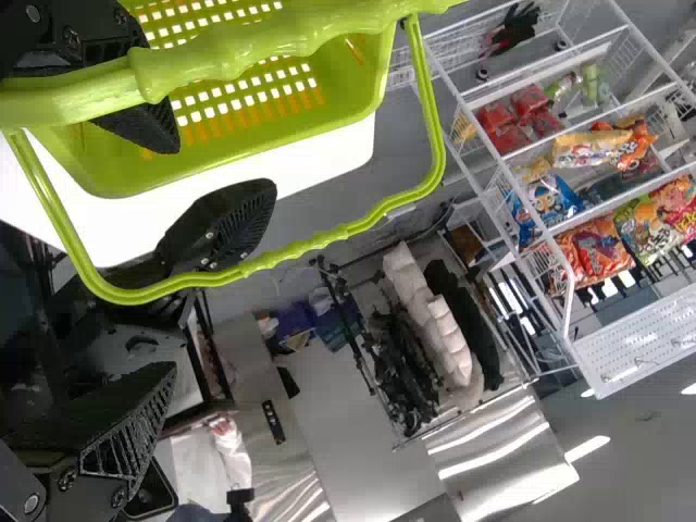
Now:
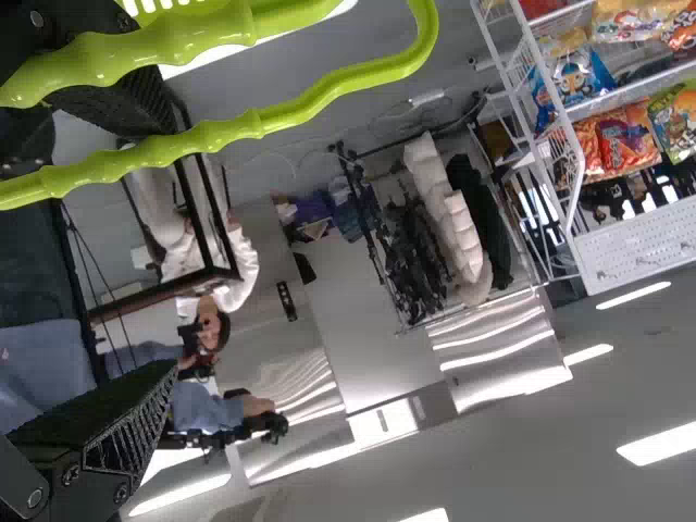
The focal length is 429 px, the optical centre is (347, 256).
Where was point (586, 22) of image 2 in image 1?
[548, 153]
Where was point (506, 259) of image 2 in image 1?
[493, 358]
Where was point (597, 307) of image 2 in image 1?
[582, 395]
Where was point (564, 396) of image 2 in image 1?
[574, 500]
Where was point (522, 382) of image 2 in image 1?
[528, 487]
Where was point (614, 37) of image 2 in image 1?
[573, 164]
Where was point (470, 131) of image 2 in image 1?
[440, 236]
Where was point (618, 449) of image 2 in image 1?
out of view
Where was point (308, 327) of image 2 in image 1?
[298, 448]
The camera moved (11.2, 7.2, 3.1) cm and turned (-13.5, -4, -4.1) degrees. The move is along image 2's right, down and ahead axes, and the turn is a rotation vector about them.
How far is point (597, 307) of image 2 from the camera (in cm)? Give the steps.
In image 1: (582, 395)
Lens distortion: small
Corrected for the turn = (582, 395) rotated by (13.5, 4, 4.1) degrees = (602, 310)
Disparity in x = 602 - 597 = 5 px, too small to triangulate
Depth ≈ 708.4 cm
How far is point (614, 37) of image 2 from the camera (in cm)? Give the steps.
In image 1: (573, 164)
Lens distortion: small
Corrected for the turn = (573, 164) rotated by (13.5, 4, 4.1) degrees = (644, 64)
Disparity in x = 644 - 614 = 30 px
Pixels from centre = 644 - 347 = 297 px
Depth = (focal length × move right - pixels from centre × move ahead) / disparity = (429 × 11.2 - 297 × 3.1) / 30 = (4804.8 - 920.7) / 30 = 3884.1 / 30 = 129.5 cm
